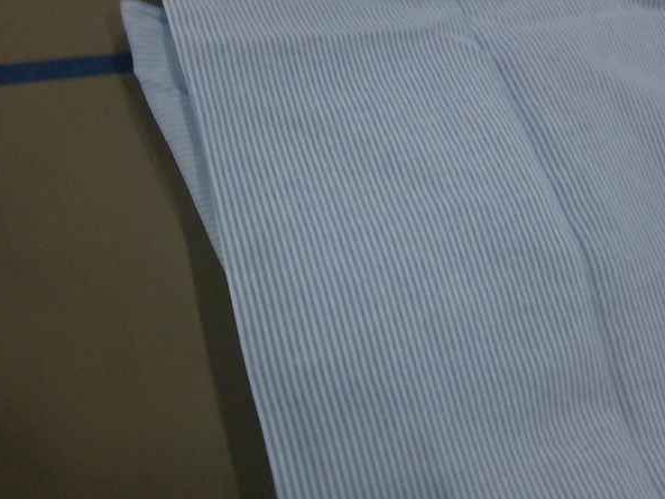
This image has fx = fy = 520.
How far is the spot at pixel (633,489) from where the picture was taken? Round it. About 0.18 m.
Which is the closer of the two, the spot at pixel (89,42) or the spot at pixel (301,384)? The spot at pixel (301,384).
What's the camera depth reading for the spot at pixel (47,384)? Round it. About 0.17 m.
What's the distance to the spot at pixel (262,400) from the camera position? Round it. About 0.17 m.
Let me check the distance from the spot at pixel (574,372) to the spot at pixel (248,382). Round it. About 0.12 m.
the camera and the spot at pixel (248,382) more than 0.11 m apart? Yes.
